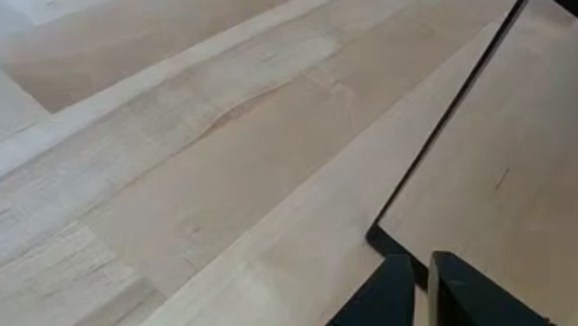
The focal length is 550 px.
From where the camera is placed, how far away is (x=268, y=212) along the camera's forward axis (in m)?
0.246

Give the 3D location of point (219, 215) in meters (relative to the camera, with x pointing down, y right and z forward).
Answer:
(0.023, -0.029, 0.239)

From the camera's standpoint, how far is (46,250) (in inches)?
8.35

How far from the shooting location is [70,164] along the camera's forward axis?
0.236 m

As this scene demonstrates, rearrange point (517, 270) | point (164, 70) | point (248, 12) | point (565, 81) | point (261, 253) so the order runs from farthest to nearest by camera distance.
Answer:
point (565, 81), point (248, 12), point (164, 70), point (517, 270), point (261, 253)

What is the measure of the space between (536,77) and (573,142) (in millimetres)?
59

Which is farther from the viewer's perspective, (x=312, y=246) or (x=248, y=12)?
(x=248, y=12)

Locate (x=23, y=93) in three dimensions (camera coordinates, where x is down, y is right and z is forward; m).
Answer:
(-0.029, -0.112, 0.253)

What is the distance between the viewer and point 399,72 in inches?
13.05

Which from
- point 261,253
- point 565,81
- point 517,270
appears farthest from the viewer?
point 565,81

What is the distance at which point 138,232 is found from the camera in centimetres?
22.5

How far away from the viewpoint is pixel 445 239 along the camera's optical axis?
261 mm

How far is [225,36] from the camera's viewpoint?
1.017ft

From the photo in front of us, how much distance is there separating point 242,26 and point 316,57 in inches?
1.73

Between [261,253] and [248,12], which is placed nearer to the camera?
[261,253]

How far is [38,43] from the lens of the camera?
0.273m

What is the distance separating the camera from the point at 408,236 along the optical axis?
0.257 meters

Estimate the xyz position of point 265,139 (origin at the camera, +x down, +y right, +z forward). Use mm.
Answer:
(-11, -10, 272)

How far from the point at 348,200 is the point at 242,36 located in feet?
0.377

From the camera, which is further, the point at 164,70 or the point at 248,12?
the point at 248,12

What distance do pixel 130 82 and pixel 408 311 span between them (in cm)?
22.2

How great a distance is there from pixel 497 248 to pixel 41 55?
0.234 metres

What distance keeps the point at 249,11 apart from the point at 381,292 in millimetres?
273
